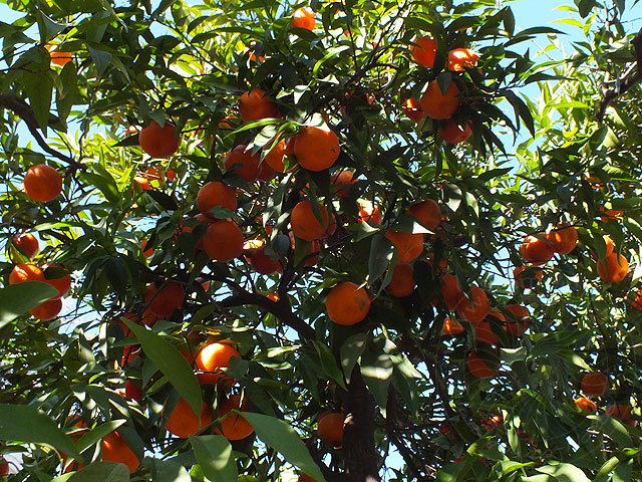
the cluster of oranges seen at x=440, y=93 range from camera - 1.68 metres
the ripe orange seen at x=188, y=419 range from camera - 1.45 metres
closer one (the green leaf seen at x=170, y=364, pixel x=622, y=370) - the green leaf seen at x=170, y=364
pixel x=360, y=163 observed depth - 1.68 metres
